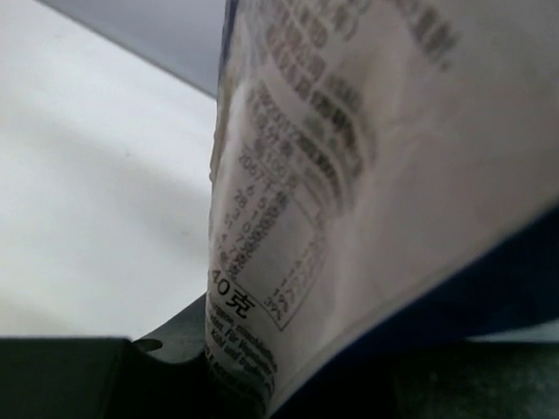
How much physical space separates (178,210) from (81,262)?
0.391 ft

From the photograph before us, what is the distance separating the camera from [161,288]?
0.392 m

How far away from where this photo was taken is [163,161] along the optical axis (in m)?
0.494

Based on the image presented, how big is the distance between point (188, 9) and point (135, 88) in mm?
157

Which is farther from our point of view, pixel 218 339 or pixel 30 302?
pixel 30 302

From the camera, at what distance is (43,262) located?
0.364m

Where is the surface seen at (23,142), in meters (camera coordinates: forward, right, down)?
(0.435, -0.278, -0.073)

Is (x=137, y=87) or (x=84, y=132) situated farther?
(x=137, y=87)

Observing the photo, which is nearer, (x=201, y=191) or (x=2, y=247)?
(x=2, y=247)

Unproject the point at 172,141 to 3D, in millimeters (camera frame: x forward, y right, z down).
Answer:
(520, -137, -87)

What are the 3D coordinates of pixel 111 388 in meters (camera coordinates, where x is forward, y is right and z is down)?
(0.033, -0.014, 0.015)

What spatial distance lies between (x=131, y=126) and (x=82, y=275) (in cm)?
21.7

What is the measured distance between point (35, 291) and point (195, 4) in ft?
1.514

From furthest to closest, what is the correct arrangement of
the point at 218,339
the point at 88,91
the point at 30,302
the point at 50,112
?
1. the point at 88,91
2. the point at 50,112
3. the point at 30,302
4. the point at 218,339

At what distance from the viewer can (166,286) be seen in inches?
15.59

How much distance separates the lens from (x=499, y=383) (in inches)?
1.25

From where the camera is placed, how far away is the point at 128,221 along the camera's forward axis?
42.4 cm

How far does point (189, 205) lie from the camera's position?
46.7cm

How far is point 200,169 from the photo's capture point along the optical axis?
509 millimetres

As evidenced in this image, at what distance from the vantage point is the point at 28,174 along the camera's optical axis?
41.4 cm

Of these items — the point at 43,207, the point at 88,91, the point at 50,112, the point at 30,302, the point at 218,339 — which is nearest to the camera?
the point at 218,339

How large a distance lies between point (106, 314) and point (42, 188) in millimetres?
155

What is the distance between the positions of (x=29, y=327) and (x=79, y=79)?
13.26 inches
